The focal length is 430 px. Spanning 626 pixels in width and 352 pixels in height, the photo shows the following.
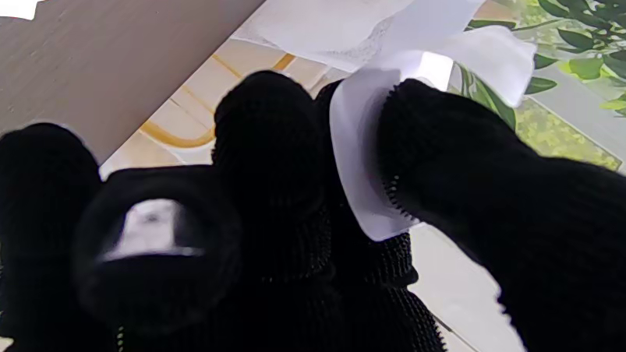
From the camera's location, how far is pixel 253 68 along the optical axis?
1.576 feet

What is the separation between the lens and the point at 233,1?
422mm

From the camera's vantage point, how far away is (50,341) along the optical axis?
0.082m

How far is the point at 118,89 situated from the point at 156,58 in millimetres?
45

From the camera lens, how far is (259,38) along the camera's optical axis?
1.606 feet

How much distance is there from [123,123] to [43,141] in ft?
1.167

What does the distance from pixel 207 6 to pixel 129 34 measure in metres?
0.107

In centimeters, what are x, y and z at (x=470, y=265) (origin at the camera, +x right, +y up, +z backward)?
(15.7, -9.0, -46.7)

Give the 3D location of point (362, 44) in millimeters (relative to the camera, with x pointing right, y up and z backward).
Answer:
(55, 153, -499)

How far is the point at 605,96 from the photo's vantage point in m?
0.514

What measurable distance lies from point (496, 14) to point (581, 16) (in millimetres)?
106

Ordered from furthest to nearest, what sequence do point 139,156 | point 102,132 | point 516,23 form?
1. point 516,23
2. point 139,156
3. point 102,132

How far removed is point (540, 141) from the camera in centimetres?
49.4

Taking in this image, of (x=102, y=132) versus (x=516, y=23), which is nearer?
(x=102, y=132)

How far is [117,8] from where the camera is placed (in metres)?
0.241

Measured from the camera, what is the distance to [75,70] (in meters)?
0.252

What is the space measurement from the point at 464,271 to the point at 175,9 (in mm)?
374

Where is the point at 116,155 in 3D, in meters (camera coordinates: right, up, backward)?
(-0.212, 0.022, -0.434)

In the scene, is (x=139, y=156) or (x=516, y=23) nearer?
(x=139, y=156)

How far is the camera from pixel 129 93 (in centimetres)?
35.7

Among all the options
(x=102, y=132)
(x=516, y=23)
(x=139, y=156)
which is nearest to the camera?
(x=102, y=132)

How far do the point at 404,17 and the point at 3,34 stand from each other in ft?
1.444
